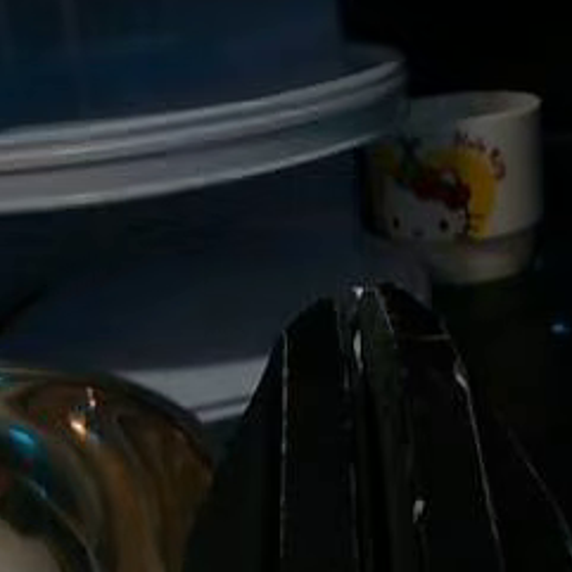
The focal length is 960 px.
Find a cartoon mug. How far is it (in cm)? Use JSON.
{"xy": [456, 181], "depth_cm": 44.8}
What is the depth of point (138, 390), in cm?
20.7
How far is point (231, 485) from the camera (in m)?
0.077
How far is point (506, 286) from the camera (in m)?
0.452
